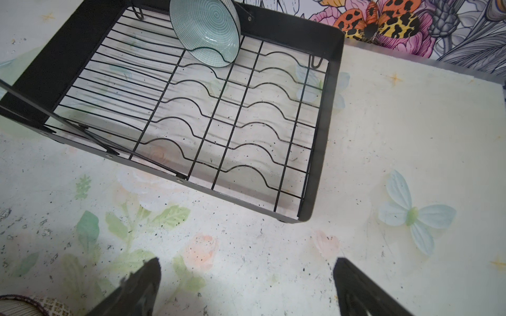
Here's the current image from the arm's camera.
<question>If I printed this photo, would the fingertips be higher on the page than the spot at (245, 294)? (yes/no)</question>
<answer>Yes.</answer>
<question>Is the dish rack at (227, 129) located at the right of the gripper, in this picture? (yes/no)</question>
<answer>No.</answer>
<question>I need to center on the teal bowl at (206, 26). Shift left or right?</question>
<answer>My answer: left.</answer>
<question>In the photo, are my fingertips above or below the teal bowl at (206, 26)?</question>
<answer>The fingertips appear below the teal bowl at (206, 26) in the photo.</answer>
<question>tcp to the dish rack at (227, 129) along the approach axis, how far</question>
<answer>8.2 inches more.</answer>
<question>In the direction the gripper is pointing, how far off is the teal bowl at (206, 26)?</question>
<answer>Still 11.9 inches.</answer>
